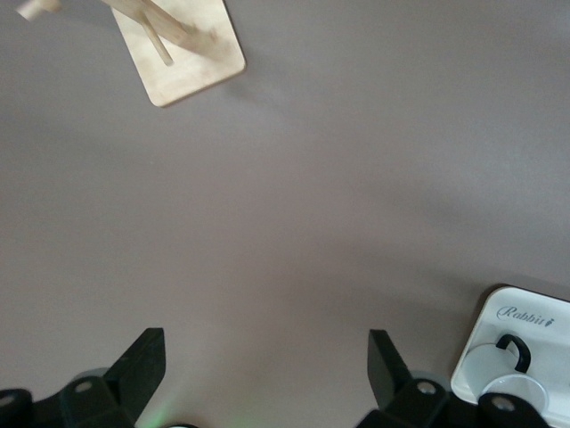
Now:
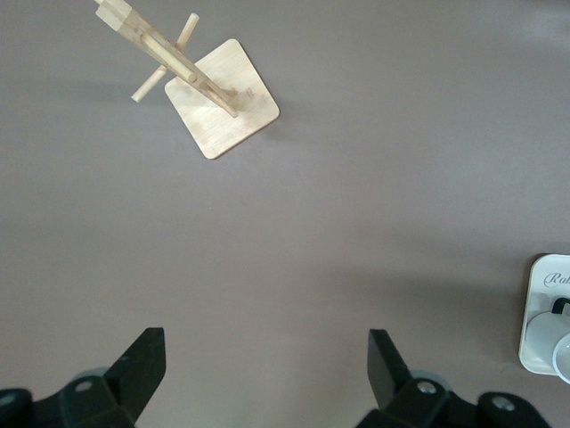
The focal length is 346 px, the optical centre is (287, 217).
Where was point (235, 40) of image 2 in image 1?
out of view
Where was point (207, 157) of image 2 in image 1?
[154, 103]
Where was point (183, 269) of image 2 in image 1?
[113, 225]
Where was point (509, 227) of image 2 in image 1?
[477, 250]
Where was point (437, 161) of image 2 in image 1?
[416, 161]
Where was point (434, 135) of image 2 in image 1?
[419, 130]
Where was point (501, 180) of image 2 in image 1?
[482, 197]
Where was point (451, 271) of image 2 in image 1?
[403, 283]
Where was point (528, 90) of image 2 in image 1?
[540, 98]
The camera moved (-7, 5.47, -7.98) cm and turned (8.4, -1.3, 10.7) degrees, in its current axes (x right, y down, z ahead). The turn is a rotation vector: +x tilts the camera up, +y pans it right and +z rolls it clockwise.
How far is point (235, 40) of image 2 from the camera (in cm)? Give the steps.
Match in image 1: out of view, so can't triangulate
Estimated depth: about 61.1 cm
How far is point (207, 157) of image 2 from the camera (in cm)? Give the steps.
Match in image 1: (154, 103)
Lens distortion: small
With the camera's turn undone = (154, 103) rotated by (-8.4, 1.3, -10.7) degrees = (153, 182)
Disparity in x = 153 - 207 = -54 px
Pixels from centre = 153 - 287 = -134 px
Depth = (focal length * move right - pixels from centre * move ahead) / disparity = (346 * (-7) - (-134) * (-7.98)) / (-54) = (-2422 - 1069.32) / (-54) = -3491.32 / (-54) = 64.7 cm
